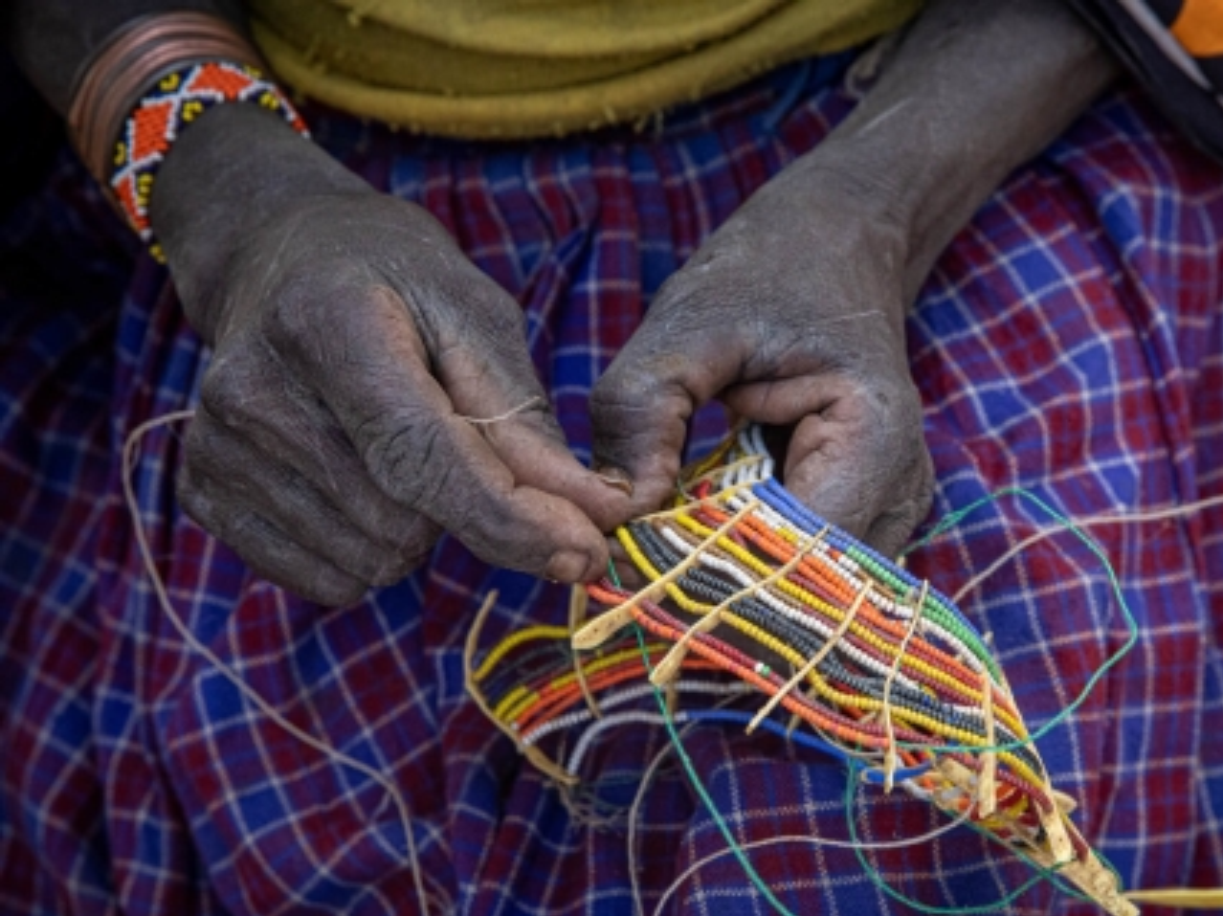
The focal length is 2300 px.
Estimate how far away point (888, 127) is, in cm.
71.9
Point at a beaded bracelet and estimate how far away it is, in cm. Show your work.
Position in the image: (159, 99)
Opposite edges: (87, 167), (233, 27)
Size in the image = √((233 - 87)² + (167 - 27)²) = 202 px
True size ≈ 6.4 cm
Distance = focal length · true size / size in the image = 2300 · 6.4 / 202 = 72.9 cm
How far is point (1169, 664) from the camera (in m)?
0.673
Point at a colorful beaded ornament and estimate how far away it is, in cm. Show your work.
Position in the image: (793, 659)
Opposite edges: (478, 624), (1132, 905)
Size in the image = √((1132 - 478)² + (905 - 624)²) = 712 px
True size ≈ 18.4 cm
Distance = focal length · true size / size in the image = 2300 · 18.4 / 712 = 59.4 cm
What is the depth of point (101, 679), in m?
0.733
